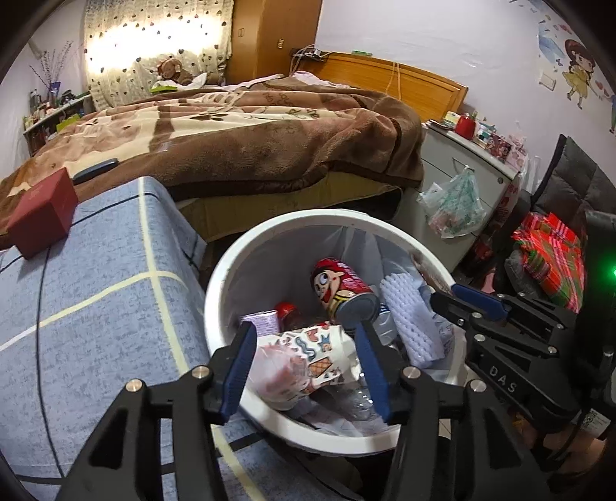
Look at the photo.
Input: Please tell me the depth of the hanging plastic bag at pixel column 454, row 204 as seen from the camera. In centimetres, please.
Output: 70
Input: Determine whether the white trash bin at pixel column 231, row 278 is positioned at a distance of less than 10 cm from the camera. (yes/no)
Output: No.
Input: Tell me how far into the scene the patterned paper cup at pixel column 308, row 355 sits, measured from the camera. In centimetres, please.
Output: 17
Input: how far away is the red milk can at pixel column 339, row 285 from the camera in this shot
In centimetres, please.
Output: 23
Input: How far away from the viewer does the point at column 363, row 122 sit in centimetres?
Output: 65
